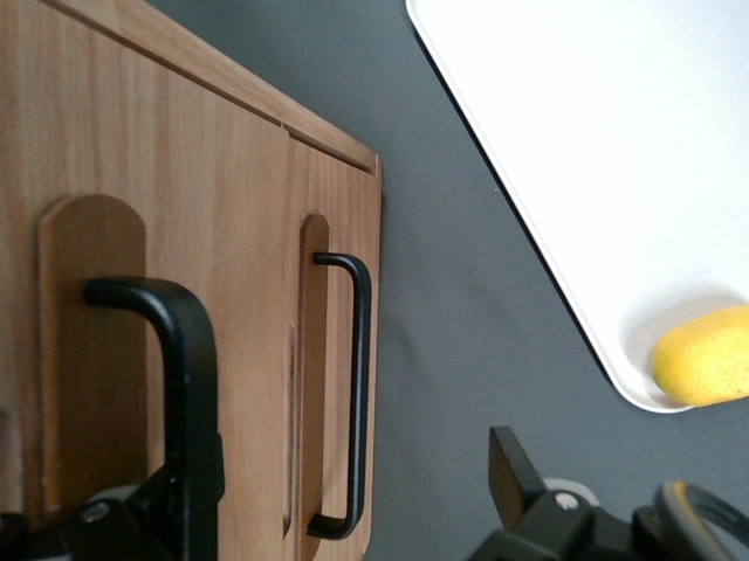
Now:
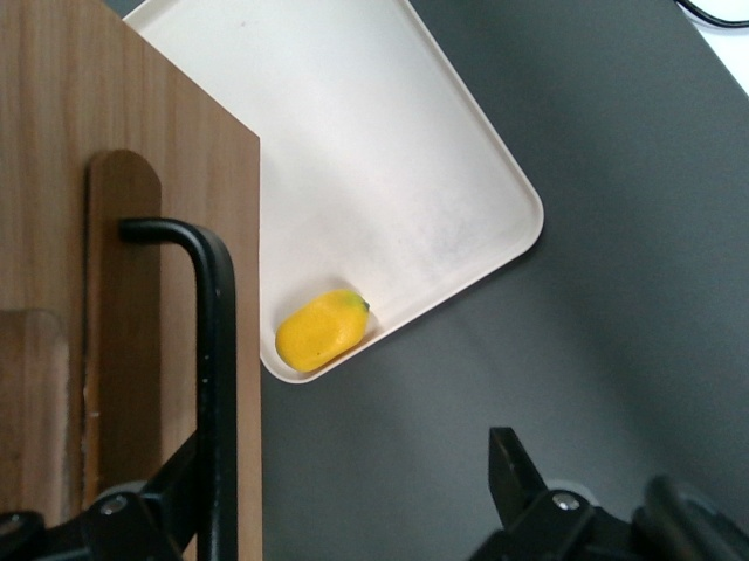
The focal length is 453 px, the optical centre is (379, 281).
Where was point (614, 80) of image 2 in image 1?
out of view
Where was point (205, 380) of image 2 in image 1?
moved
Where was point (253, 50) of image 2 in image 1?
out of view
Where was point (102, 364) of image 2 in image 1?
moved
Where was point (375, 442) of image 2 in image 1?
out of view
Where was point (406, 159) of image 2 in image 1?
out of view
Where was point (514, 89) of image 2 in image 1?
out of view
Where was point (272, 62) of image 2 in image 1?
out of view
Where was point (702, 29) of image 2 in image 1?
out of view
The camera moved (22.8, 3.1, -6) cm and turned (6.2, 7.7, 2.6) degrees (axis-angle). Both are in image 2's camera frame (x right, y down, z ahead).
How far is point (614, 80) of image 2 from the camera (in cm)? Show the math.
Same point in image 1: out of view, so can't triangulate
Estimated depth ≈ 35.0 cm
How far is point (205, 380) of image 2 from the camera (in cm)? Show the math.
Same point in image 1: it moved, so can't triangulate
Estimated depth ≈ 12.0 cm
